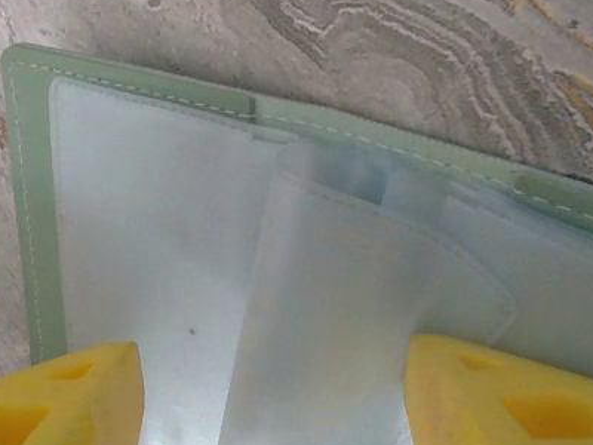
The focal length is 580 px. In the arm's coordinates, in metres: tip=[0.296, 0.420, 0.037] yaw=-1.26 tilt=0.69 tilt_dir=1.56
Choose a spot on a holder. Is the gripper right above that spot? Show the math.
Holder: at (30, 220)
Where the gripper would land: (297, 348)
Gap right in the picture: about -0.070 m
Gap up in the picture: about 0.010 m
Picture right, in the arm's axes = (cos(yaw), sin(yaw)) = (cos(-1.26), sin(-1.26)) = (0.306, -0.952)
Picture up, in the arm's axes = (-sin(yaw), cos(yaw)) = (0.952, 0.306)
Move = gap right * picture right + gap up * picture up = -0.070 * (0.306, -0.952) + 0.010 * (0.952, 0.306) = (-0.012, 0.070) m
Goal = tip + move = (0.296, 0.420) + (-0.012, 0.070) = (0.284, 0.490) m
Length of the move = sqrt((-0.012)^2 + 0.070^2) = 0.071 m
Lined up (within 0.02 m)? 0.071 >= 0.02, so no
